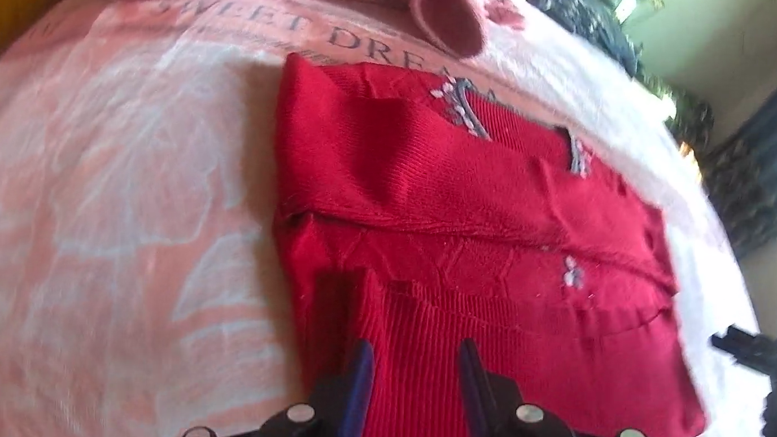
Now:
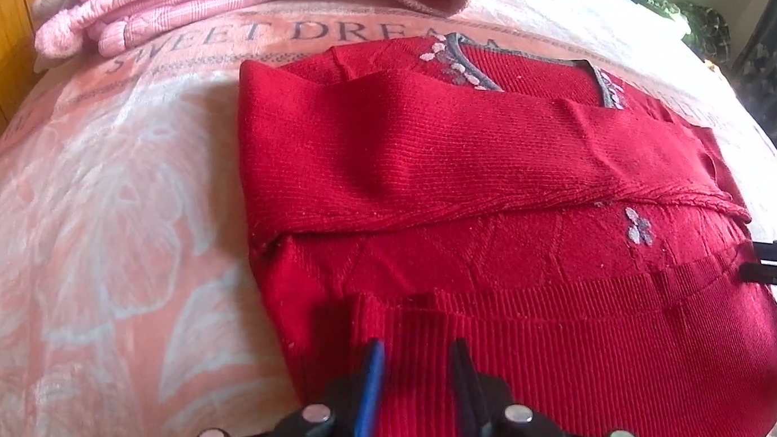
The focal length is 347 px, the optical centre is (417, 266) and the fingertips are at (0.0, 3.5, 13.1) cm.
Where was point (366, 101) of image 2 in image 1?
[384, 121]
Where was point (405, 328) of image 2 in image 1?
[387, 304]
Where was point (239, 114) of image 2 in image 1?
[279, 99]
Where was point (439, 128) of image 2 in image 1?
[436, 159]
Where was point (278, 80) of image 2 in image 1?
[316, 79]
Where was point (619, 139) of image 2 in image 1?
[575, 201]
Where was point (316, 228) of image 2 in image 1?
[335, 213]
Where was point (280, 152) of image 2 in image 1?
[313, 143]
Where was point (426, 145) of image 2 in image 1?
[423, 171]
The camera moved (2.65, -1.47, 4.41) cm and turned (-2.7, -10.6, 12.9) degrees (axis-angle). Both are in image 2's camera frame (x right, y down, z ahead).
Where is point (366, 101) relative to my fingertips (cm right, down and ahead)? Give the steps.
In image 1: (384, 121)
Lens distortion: large, but it mostly cancels out here
Corrected for the turn = (384, 121) rotated by (2.7, 10.6, -12.9) degrees = (414, 107)
Shift in x = 414 − 366 = 48 px
Pixels from centre = 414 − 417 = -3 px
Depth = (focal length × move right − pixels from centre × move ahead) ÷ shift = (347 × 2.65 − (-3) × 4.41) ÷ 48 = (919.55 − (-13.23)) ÷ 48 = 932.78 ÷ 48 = 19.4 cm
Right of the camera ≈ -3.1 cm
Down from the camera ≈ -10.1 cm
From the fingertips = (right, down, depth) − fingertips = (-3.1, -10.1, 19.4) − (0.0, 3.5, 13.1) = (-3.1, -13.6, 6.3) cm
Is that point where the fingertips would close? no
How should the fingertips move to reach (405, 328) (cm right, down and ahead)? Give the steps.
In image 1: (387, 304)
Lens distortion: small
Corrected for the turn = (387, 304) rotated by (2.7, 10.6, -12.9) degrees = (458, 286)
Shift in x = 458 − 405 = 53 px
Pixels from centre = 458 − 417 = 41 px
Depth = (focal length × move right − pixels from centre × move ahead) ÷ shift = (347 × 2.65 − 41 × 4.41) ÷ 53 = (919.55 − 180.81) ÷ 53 = 738.74 ÷ 53 = 13.9 cm
Right of the camera = (x − centre x) × depth ÷ focal length = (405 − 417) × 13.9 ÷ 347 = -0.5 cm
Down from the camera = (y − centre y) × depth ÷ focal length = (328 − 266) × 13.9 ÷ 347 = 2.5 cm
From the fingertips = (right, down, depth) − fingertips = (-0.5, 2.5, 13.9) − (0.0, 3.5, 13.1) = (-0.5, -1.0, 0.8) cm
Is that point where the fingertips would close? maybe
